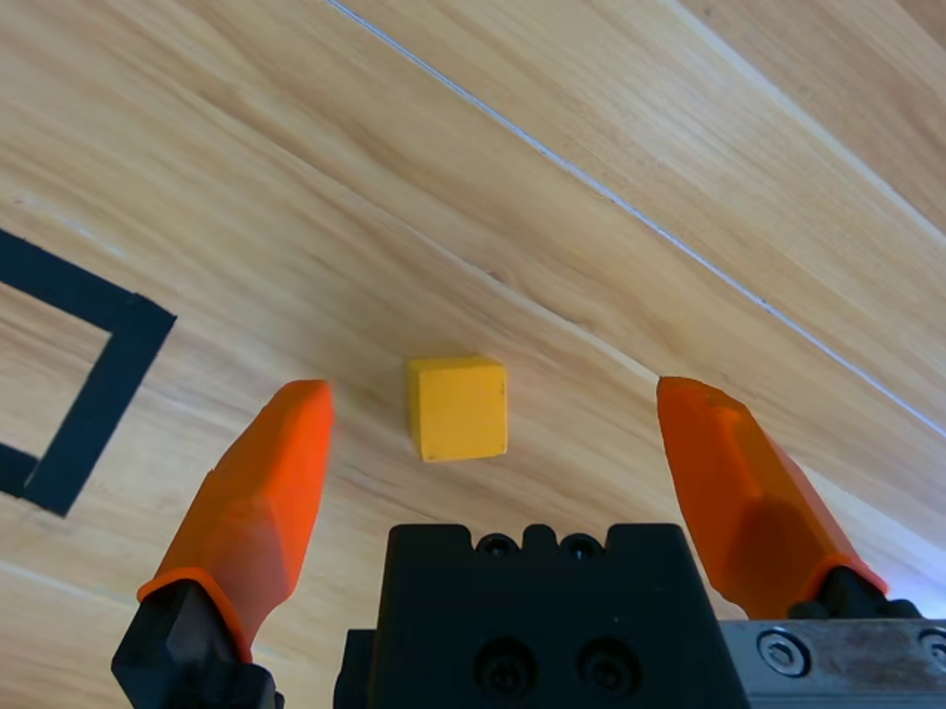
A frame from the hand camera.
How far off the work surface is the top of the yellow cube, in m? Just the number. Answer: 0.039
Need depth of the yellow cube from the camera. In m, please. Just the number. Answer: 0.250
